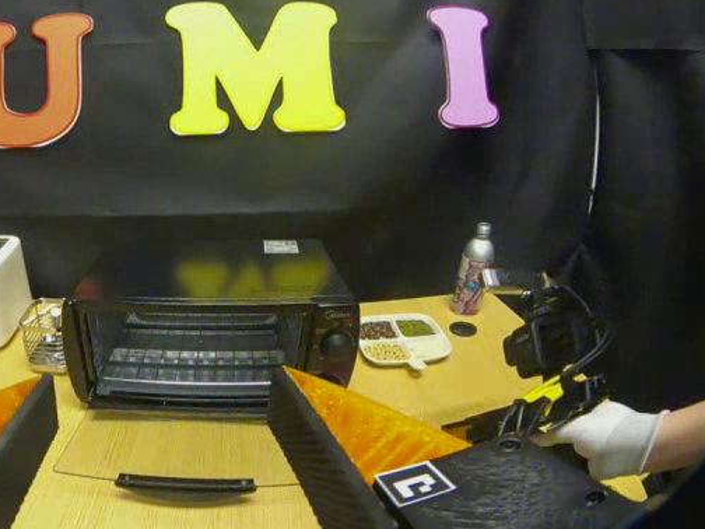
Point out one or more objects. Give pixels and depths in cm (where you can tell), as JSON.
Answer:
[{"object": "handle", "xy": [186, 483], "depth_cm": 36.6}, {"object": "black electric oven", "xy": [199, 330], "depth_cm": 59.6}, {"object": "small wire basket", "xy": [41, 333]}]

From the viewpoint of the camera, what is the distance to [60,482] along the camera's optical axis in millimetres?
344

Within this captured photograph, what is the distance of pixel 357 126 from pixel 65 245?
1.995 ft

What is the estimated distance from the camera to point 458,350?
690 mm

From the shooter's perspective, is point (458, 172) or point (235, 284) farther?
point (458, 172)

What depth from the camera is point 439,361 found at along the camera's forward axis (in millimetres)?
659

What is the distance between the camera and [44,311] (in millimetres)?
632

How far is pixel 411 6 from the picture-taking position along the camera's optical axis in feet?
2.54

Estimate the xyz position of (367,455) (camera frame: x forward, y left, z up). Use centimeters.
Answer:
(10.5, -0.8, -5.4)

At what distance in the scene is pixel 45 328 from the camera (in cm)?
49.9

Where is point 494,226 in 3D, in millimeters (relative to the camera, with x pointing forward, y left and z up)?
(987, -331, 82)

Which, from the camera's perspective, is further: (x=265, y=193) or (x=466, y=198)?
(x=466, y=198)

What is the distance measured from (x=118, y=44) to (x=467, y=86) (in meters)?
0.70

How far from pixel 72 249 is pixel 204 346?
371 millimetres

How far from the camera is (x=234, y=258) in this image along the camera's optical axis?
54.6cm

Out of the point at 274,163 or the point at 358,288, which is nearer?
the point at 274,163

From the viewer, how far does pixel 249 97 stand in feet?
2.40

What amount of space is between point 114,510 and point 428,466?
402 mm
